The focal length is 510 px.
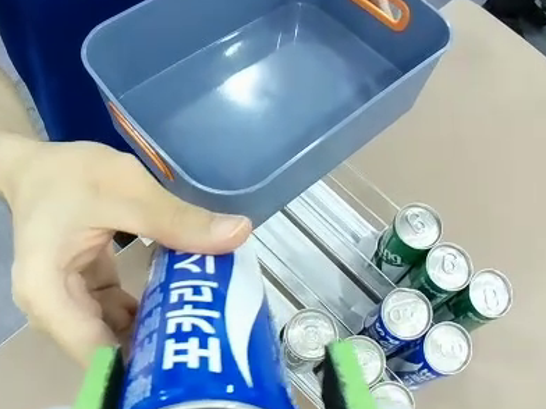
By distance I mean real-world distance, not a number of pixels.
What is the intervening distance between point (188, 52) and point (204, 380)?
0.405 meters

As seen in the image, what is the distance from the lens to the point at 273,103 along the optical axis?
1.527 ft

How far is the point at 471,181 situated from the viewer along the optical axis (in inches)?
27.36

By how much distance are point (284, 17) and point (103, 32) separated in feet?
0.690

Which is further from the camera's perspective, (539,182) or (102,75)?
(539,182)

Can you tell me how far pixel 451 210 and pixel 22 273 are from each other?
1.970ft

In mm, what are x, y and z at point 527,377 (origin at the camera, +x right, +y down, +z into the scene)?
(339, 225, 577)

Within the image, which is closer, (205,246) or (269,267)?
(205,246)

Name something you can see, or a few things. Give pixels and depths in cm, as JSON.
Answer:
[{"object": "can", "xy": [204, 393], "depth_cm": 10.6}]

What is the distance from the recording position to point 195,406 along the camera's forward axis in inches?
4.04

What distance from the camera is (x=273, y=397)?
0.372ft

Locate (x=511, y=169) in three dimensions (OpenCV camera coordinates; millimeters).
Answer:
(367, -54, 710)

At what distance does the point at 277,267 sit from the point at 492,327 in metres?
0.296

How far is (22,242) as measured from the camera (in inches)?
7.76

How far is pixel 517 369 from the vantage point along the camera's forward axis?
58.2 cm

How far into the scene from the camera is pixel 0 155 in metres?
0.248

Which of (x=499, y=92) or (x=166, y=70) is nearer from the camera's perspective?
(x=166, y=70)

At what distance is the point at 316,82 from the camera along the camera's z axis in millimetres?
480
